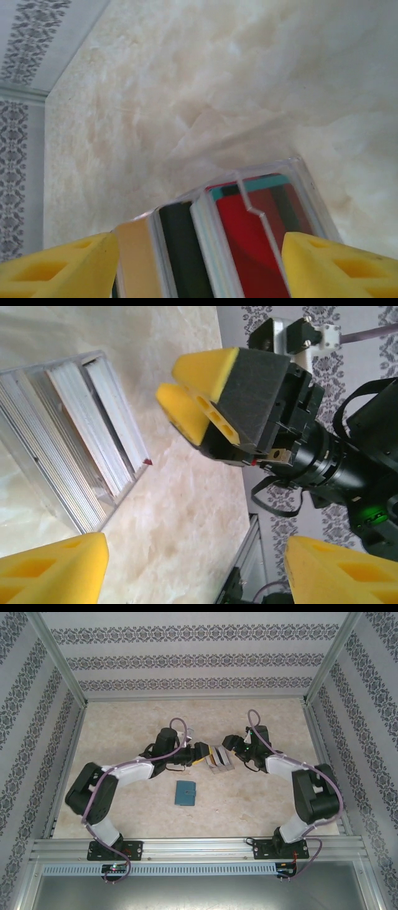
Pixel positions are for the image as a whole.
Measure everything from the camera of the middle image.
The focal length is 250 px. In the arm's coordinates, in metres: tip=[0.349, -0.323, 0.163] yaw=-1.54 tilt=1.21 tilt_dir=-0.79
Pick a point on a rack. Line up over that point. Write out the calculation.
Rack: at (37, 486)
Going straight down, the gripper lands at: (1, 531)
Gap right in the picture ~ 0.017 m
Gap up in the picture ~ 0.031 m
Picture right, in the arm's axes = (cos(yaw), sin(yaw)) = (cos(-1.54), sin(-1.54)) = (0.031, -1.000)
Picture up, in the arm's axes = (-sin(yaw), cos(yaw)) = (1.000, 0.031)
Move = gap right * picture right + gap up * picture up = 0.017 * (0.031, -1.000) + 0.031 * (1.000, 0.031) = (0.032, -0.016) m
New position = tip + move = (0.349, -0.323) + (0.032, -0.016) = (0.381, -0.339) m
Length of the move = sqrt(0.032**2 + (-0.016)**2) = 0.036 m
Lined up already (within 0.02 m)? 0.036 >= 0.02, so no
